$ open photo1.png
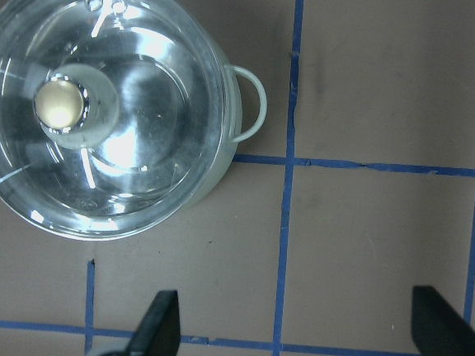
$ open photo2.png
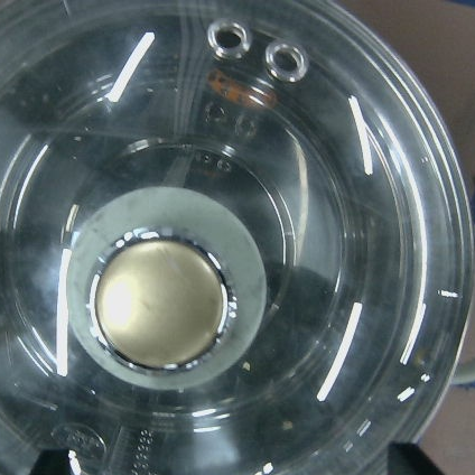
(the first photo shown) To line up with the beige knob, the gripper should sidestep left.
